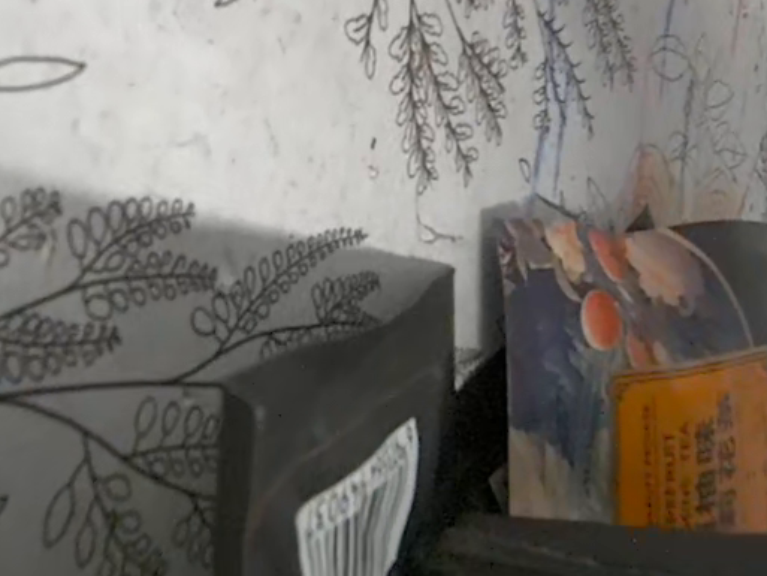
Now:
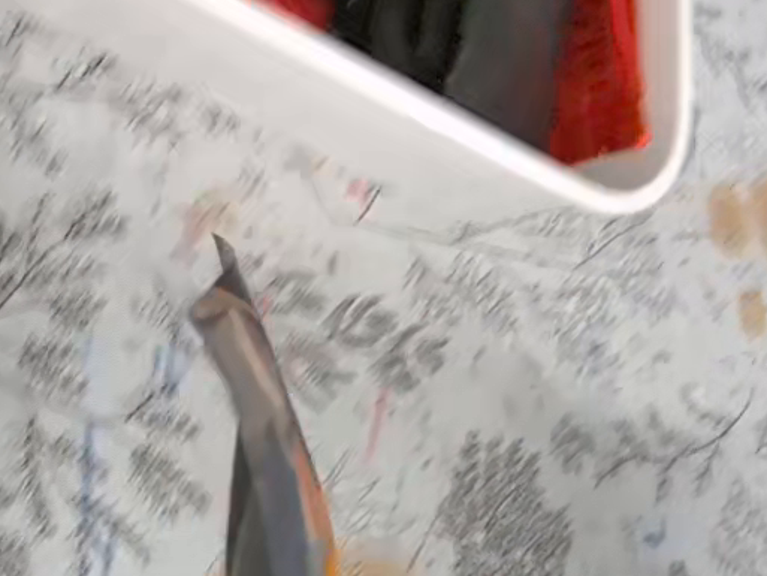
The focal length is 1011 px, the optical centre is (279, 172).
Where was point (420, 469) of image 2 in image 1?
[755, 93]
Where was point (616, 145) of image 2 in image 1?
out of view
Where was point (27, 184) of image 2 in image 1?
out of view
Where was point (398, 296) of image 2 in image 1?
out of view
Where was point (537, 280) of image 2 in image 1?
out of view
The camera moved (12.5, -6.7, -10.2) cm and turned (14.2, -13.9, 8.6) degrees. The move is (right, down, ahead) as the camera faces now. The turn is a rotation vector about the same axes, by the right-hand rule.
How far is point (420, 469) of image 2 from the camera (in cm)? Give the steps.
Same point in image 1: (755, 93)
Lens distortion: small, but non-square pixels can throw off triangulation
Estimated depth: about 30.8 cm
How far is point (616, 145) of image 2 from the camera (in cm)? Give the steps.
Same point in image 1: out of view, so can't triangulate
Estimated depth: about 32.5 cm
